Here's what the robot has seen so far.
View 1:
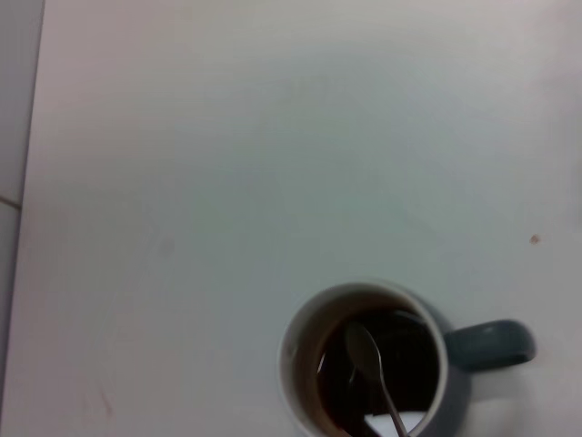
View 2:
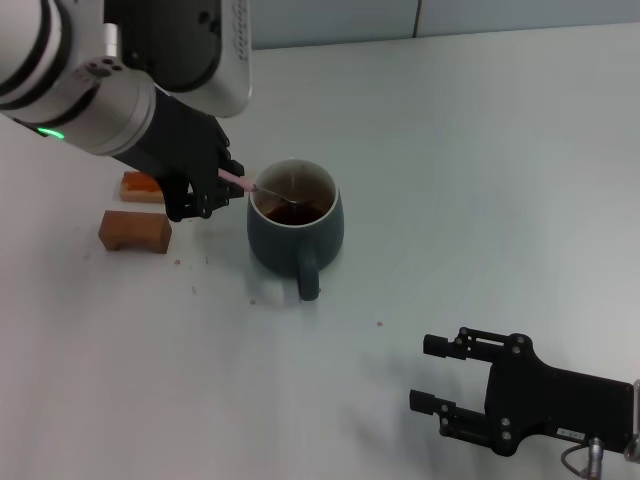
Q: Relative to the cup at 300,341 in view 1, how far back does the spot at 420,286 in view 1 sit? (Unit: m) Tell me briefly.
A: Approximately 0.051 m.
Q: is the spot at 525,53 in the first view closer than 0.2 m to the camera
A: Nope
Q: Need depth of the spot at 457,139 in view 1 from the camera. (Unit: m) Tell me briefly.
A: It's about 0.367 m away.
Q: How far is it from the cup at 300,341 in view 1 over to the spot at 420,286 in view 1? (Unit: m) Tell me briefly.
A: Around 0.094 m, point to point.
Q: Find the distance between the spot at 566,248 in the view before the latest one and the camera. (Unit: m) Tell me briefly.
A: About 0.322 m.
